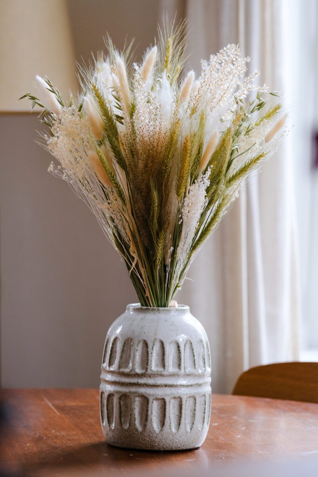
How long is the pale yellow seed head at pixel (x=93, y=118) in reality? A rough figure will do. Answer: Approx. 6 centimetres.
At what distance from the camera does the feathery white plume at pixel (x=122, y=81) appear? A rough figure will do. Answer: Approx. 110 centimetres.
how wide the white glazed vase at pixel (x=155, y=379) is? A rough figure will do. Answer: Approx. 15 centimetres.
